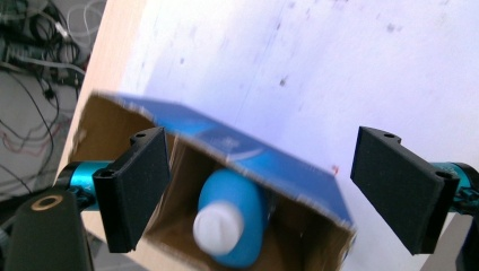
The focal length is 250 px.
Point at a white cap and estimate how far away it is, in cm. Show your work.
Position in the image: (218, 226)
Edges: (205, 252), (229, 203)
Apparent span = sqrt((229 - 205)^2 + (252 - 203)^2) = 55 px
Actual span ≈ 3.5 cm
Depth = focal length * actual span / apparent span = 250 * 3.5 / 55 = 15.9 cm
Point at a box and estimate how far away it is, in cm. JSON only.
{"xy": [299, 252], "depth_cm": 29.2}
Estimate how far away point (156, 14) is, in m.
0.377
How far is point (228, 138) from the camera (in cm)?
26.5
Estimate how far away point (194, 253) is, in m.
0.220
